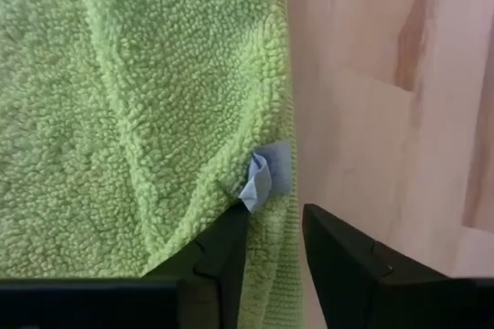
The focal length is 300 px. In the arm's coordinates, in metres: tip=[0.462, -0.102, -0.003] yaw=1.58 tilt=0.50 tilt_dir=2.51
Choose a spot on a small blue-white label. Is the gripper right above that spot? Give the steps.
Small blue-white label: at (257, 180)
Spot straight below the gripper: (278, 218)
Error right in the image ≈ -0.011 m
Error up in the image ≈ 0.014 m
Image right, in the arm's axes = (cos(yaw), sin(yaw)) = (cos(1.58), sin(1.58)) = (-0.009, 1.000)
Image up, in the arm's axes = (-sin(yaw), cos(yaw)) = (-1.000, -0.009)
Move = error right × image right + error up × image up = -0.011 × (-0.009, 1.000) + 0.014 × (-1.000, -0.009) = (-0.014, -0.011) m
Target = tip + move = (0.462, -0.102) + (-0.014, -0.011) = (0.448, -0.113) m
Distance to move = √((-0.014)² + (-0.011)²) = 0.018 m
Lined up (within 0.02 m)? 0.018 < 0.02, so yes
